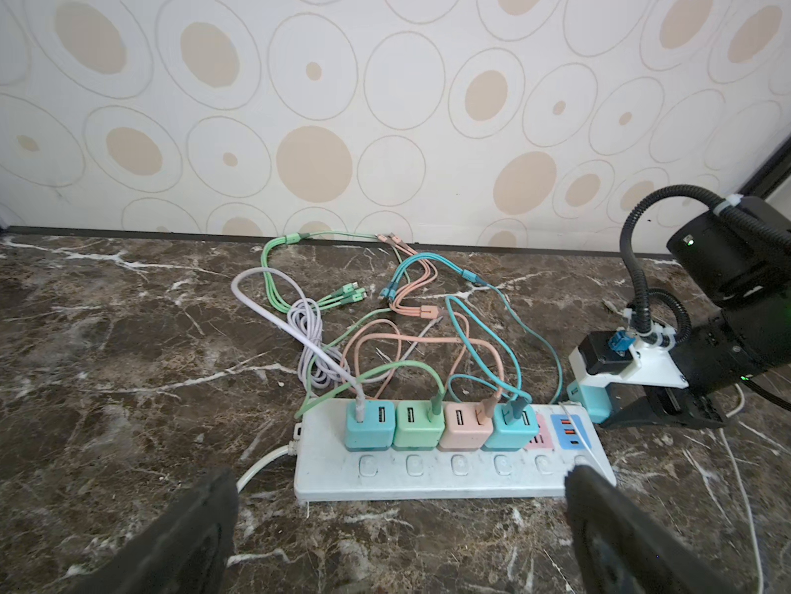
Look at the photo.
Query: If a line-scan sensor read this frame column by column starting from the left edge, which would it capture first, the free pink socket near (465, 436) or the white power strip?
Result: the white power strip
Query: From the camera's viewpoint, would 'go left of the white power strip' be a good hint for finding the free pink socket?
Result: no
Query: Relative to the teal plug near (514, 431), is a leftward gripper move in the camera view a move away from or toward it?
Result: away from
